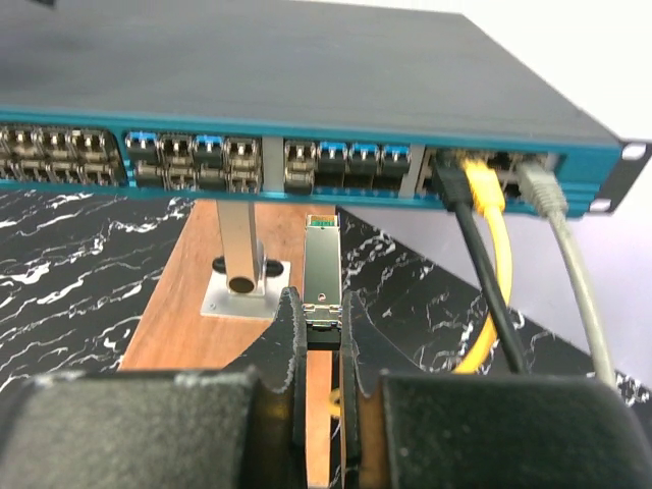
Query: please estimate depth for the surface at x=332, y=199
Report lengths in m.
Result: Roughly 0.198 metres
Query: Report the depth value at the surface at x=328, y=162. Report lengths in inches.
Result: Roughly 7.0 inches
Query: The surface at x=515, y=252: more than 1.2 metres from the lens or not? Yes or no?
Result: No
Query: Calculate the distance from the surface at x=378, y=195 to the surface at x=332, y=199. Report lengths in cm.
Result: Roughly 2.4 centimetres
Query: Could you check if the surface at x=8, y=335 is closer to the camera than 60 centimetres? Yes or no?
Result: Yes
